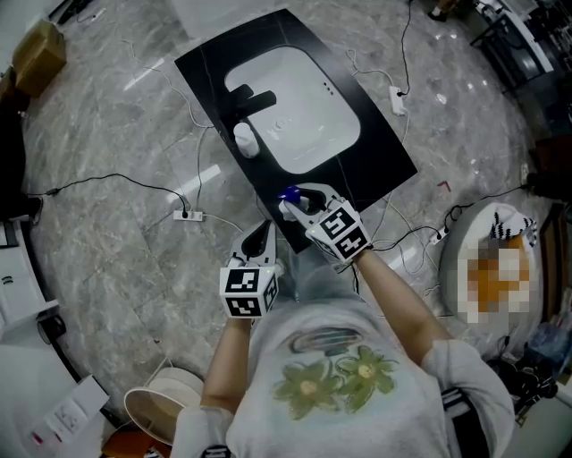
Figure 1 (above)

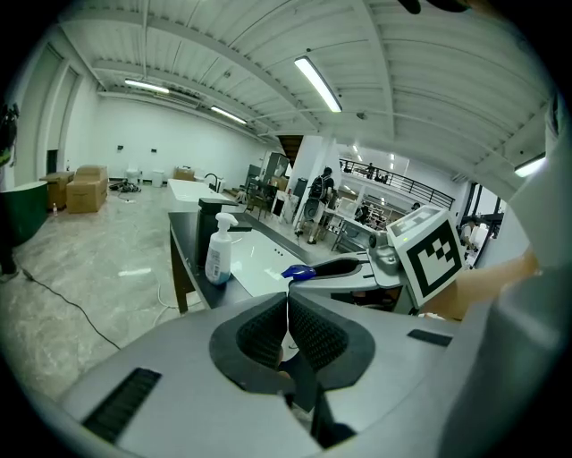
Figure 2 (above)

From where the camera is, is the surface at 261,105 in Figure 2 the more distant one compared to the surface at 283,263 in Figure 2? Yes.
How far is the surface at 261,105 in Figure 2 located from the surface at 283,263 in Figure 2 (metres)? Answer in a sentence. Between the surface at 261,105 in Figure 2 and the surface at 283,263 in Figure 2, the distance is 4.16 m.
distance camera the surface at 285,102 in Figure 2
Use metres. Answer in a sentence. The surface at 285,102 in Figure 2 is at a depth of 2.45 m.
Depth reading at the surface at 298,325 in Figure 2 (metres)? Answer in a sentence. Seen from the camera, the surface at 298,325 in Figure 2 lies at a depth of 0.09 m.
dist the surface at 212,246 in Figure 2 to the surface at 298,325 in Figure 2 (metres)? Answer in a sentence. The distance of the surface at 212,246 in Figure 2 from the surface at 298,325 in Figure 2 is about 0.25 m.
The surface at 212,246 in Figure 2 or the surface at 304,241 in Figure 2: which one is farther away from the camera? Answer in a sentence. Of the surface at 212,246 in Figure 2 and the surface at 304,241 in Figure 2, the more distant from the viewpoint is the surface at 304,241 in Figure 2.
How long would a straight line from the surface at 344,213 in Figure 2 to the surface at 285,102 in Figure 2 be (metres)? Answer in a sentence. The segment joining the surface at 344,213 in Figure 2 and the surface at 285,102 in Figure 2 has a length of 2.97 m.
